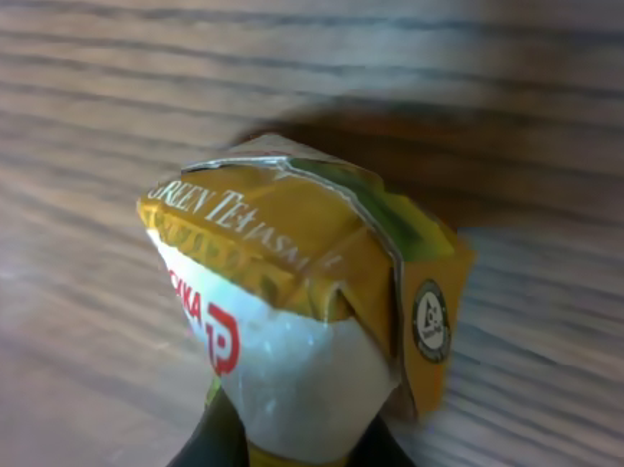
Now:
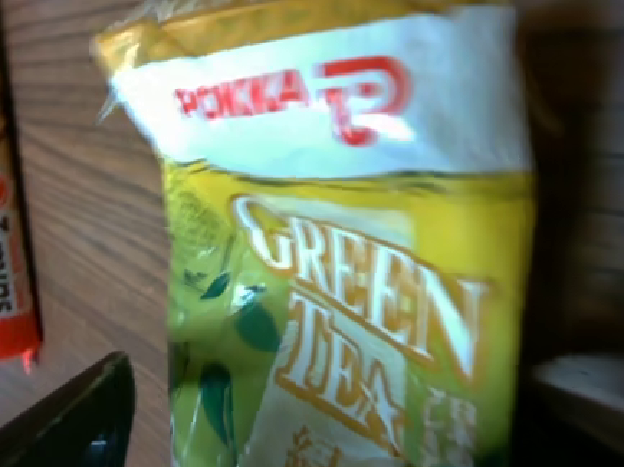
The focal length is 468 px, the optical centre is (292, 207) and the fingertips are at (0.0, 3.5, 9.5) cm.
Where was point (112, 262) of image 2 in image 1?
[103, 314]
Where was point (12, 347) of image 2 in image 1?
out of view
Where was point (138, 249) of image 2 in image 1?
[148, 306]
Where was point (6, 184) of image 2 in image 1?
out of view
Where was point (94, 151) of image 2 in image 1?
[78, 197]
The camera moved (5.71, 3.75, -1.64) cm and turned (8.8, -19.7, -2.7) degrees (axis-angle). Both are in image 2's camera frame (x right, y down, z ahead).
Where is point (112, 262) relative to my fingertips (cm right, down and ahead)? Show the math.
In image 1: (103, 314)
Lens distortion: small
With the camera's turn undone = (103, 314) rotated by (-8.8, 19.7, 2.7) degrees = (263, 377)
Shift in x = 263 - 112 = 151 px
Pixels from centre = 263 - 292 = -29 px
Depth = (focal length × move right - pixels from centre × move ahead) / shift = (468 × 5.71 - (-29) × (-1.64)) / 151 = (2672.28 - 47.56) / 151 = 2624.72 / 151 = 17.4 cm
Right of the camera = (x - centre x) × depth / focal length = (112 - 292) × 17.4 / 468 = -6.7 cm
Down from the camera = (y - centre y) × depth / focal length = (262 - 207) × 17.4 / 468 = 2.0 cm
From the fingertips = (right, down, depth) - fingertips = (-6.7, 2.0, 17.4) - (0.0, 3.5, 9.5) = (-6.7, -1.5, 7.9) cm
Between the fingers? no
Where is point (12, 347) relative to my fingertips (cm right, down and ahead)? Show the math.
In image 1: out of view, so can't triangulate
Depth by eye ≈ 22.7 cm
Right of the camera = (x - centre x) × depth / focal length = (12 - 292) × 22.7 / 468 = -13.6 cm
Down from the camera = (y - centre y) × depth / focal length = (347 - 207) × 22.7 / 468 = 6.8 cm
From the fingertips = (right, down, depth) - fingertips = (-13.6, 6.8, 22.7) - (0.0, 3.5, 9.5) = (-13.6, 3.3, 13.2) cm
Between the fingers? no
